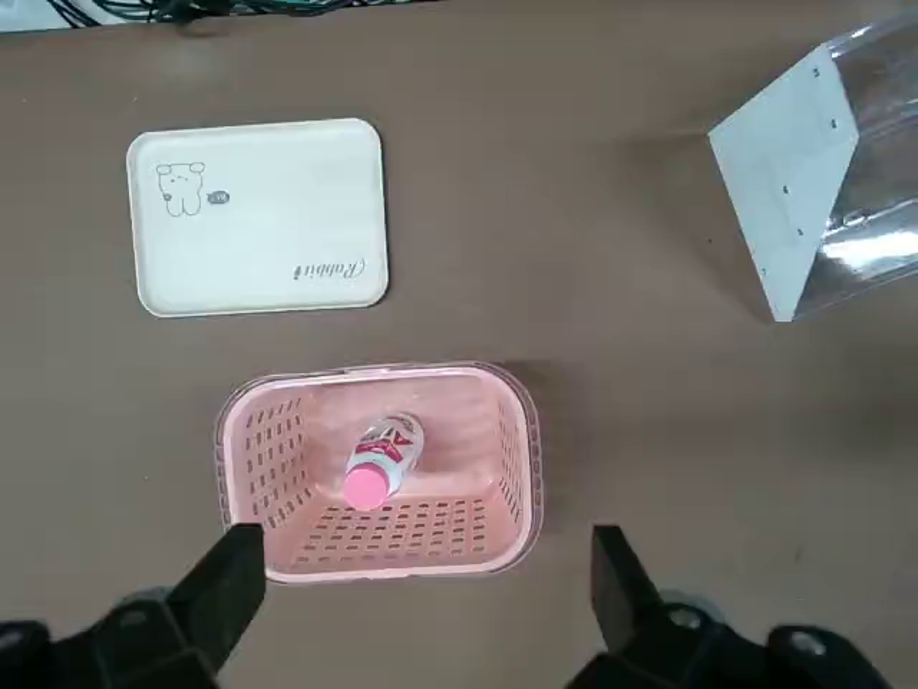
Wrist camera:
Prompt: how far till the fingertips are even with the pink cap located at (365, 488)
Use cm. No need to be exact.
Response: Roughly 31 cm ahead of the tips.

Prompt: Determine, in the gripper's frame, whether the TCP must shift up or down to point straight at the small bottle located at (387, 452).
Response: The gripper should go down.

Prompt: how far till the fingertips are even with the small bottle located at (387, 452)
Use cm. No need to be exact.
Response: Roughly 35 cm ahead of the tips.

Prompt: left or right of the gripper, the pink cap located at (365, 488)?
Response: Easy: left.

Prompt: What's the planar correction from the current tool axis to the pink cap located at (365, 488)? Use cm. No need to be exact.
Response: It's 8 cm left and 11 cm down in the gripper's frame.

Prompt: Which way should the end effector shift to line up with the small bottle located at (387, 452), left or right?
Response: Left.

